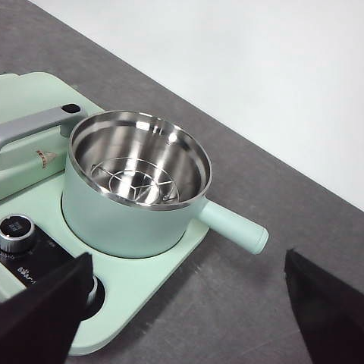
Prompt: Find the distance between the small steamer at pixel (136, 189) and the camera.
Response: From the viewpoint of this photo, the small steamer at pixel (136, 189) is 39.9 cm away.

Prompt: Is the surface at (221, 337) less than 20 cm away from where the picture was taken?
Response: No

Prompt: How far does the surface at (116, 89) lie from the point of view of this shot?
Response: Measured from the camera, the surface at (116, 89) is 72.8 cm away.

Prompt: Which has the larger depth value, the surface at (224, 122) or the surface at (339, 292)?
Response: As for the surface at (224, 122) and the surface at (339, 292), the farther away is the surface at (224, 122).

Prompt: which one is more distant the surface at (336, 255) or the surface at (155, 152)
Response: Out of the surface at (336, 255) and the surface at (155, 152), the one further from the camera is the surface at (336, 255).

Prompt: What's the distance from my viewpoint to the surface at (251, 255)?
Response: The distance from the camera to the surface at (251, 255) is 50.4 cm.

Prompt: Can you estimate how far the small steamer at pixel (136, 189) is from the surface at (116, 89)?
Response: The Euclidean distance from the surface at (116, 89) to the small steamer at pixel (136, 189) measures 39.8 cm.

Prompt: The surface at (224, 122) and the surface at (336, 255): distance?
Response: The surface at (224, 122) and the surface at (336, 255) are 36.7 cm apart.

